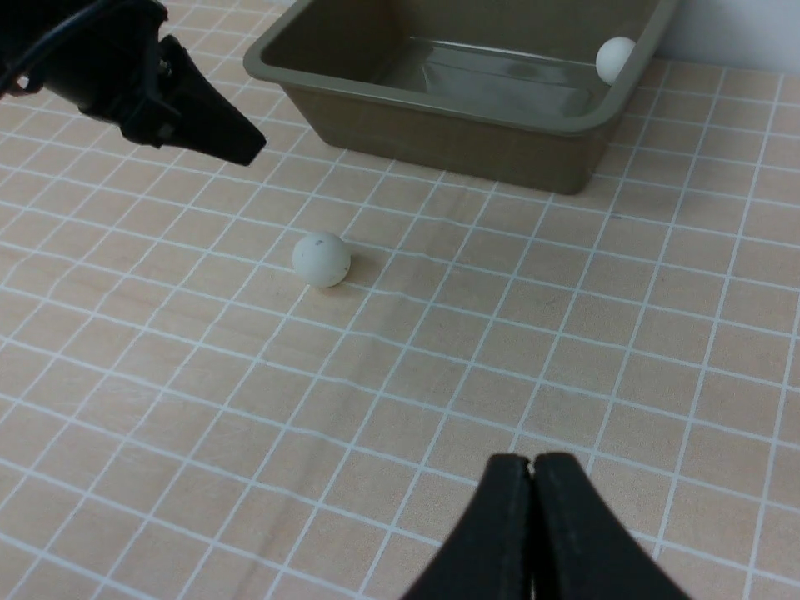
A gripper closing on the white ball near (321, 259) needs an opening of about 1.6 inches.
